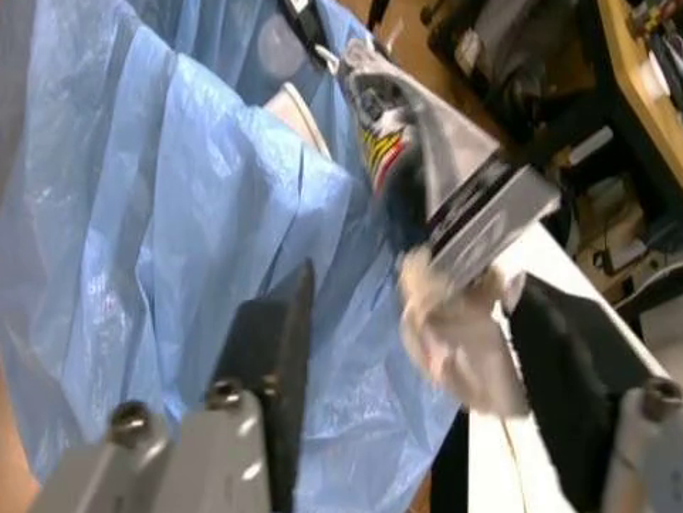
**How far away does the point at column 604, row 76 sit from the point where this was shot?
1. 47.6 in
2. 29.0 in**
1

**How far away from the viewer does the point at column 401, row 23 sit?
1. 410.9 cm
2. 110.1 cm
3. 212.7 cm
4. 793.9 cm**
3

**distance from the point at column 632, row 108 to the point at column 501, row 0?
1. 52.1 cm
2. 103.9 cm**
2

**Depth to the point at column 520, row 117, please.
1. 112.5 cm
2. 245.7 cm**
2

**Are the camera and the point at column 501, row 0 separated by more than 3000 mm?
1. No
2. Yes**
1

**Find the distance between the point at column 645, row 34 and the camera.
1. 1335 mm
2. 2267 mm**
1

